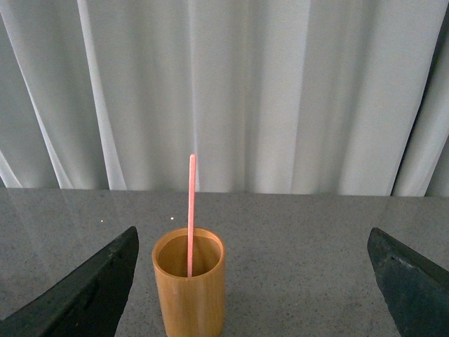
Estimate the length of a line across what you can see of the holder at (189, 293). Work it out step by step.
Real span ≈ 7.5 cm
Edge pixels: (156, 282), (224, 282)
Span in the image = 224 − 156 = 68 px
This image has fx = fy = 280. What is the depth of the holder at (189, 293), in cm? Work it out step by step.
Depth = focal length × real span ÷ span in the image = 280 × 7.5 ÷ 68 = 30.9 cm
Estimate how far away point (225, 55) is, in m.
0.494
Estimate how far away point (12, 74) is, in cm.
55.3
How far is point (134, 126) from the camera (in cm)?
57.4
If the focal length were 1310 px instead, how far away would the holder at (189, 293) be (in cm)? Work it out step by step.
Depth = focal length × real span ÷ span in the image = 1310 × 7.5 ÷ 68 = 144.5 cm
